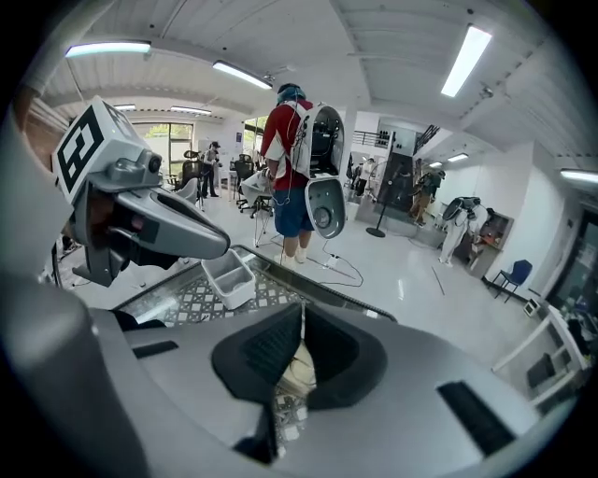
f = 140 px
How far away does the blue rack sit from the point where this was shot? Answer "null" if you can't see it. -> null
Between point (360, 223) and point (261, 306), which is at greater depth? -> Point (360, 223).
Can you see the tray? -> Yes.
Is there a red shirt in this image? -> Yes.
